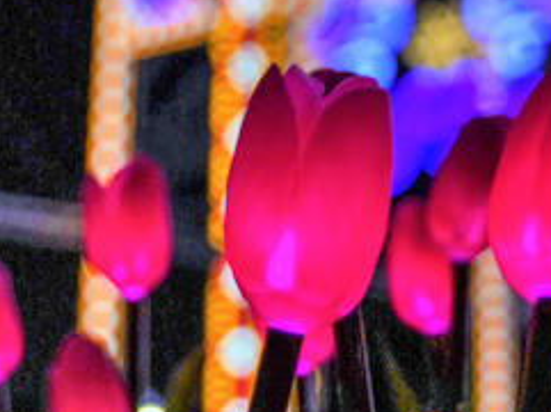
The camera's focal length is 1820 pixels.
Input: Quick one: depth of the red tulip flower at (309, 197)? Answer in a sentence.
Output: Seen from the camera, the red tulip flower at (309, 197) lies at a depth of 506 mm.
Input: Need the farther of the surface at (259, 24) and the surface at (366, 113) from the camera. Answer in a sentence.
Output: Of the surface at (259, 24) and the surface at (366, 113), the more distant from the viewpoint is the surface at (259, 24).
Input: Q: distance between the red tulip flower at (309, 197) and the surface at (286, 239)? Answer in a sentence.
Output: The 3D distance between the red tulip flower at (309, 197) and the surface at (286, 239) comes to 13 mm.
